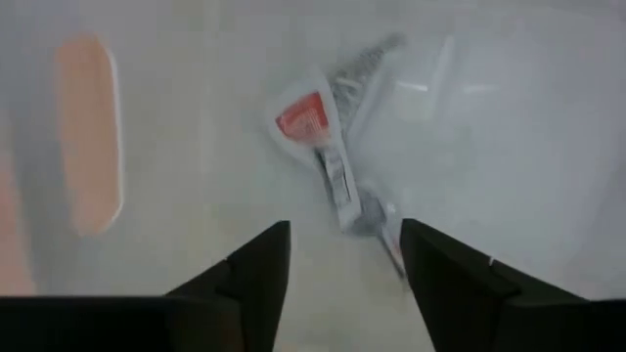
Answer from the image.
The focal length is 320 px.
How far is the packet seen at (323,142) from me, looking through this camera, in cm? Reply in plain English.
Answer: The depth is 13.2 cm.
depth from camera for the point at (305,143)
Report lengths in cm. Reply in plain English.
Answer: Close to 13.5 cm.
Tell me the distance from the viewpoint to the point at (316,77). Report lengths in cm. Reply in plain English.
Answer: 13.0 cm from the camera.
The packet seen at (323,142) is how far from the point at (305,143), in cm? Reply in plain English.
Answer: Roughly 0.8 cm in a straight line.
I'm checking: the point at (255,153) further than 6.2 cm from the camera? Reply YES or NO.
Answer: YES
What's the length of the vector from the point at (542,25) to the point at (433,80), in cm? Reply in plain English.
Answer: It comes to 4.3 cm.
